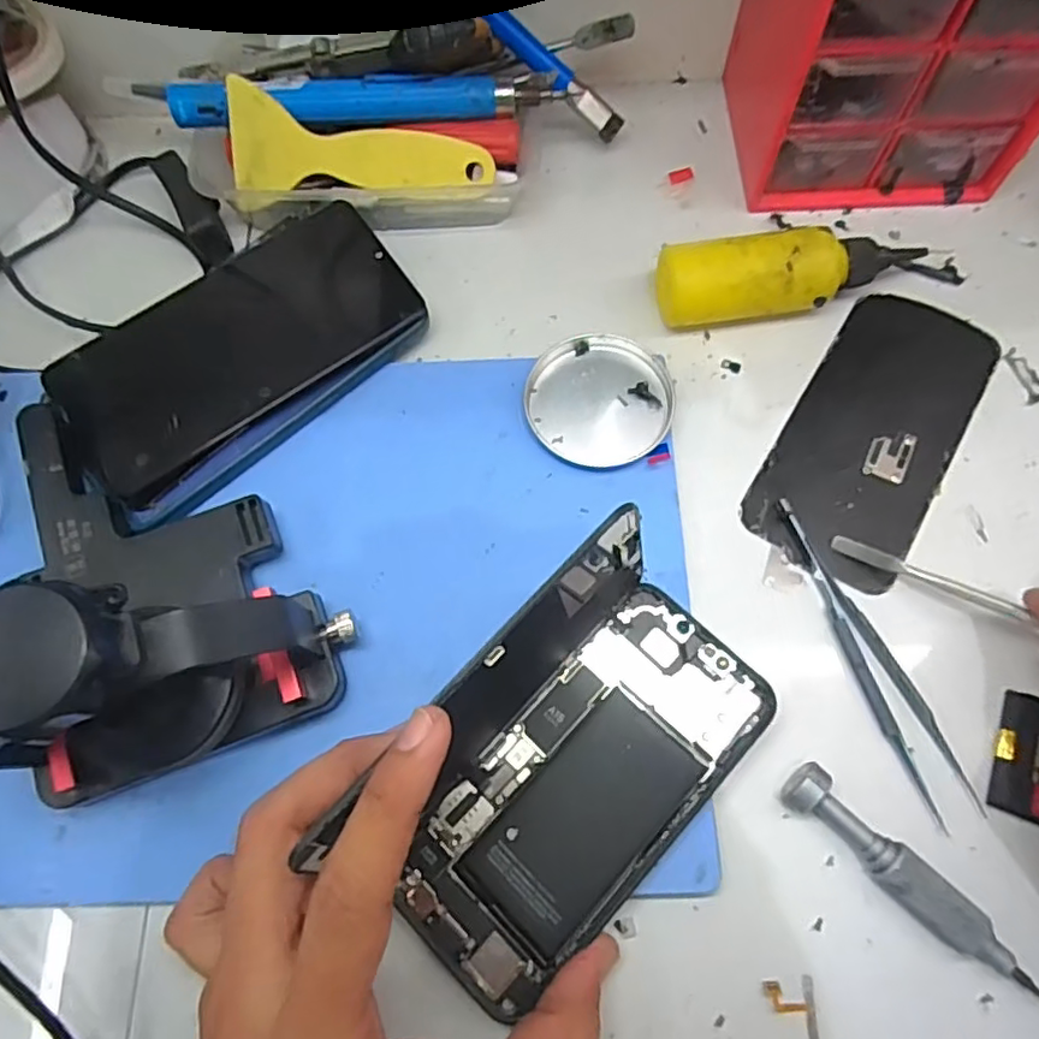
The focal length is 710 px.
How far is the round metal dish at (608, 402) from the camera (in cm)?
31.8
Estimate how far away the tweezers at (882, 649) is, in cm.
27.8
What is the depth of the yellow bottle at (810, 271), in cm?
32.8
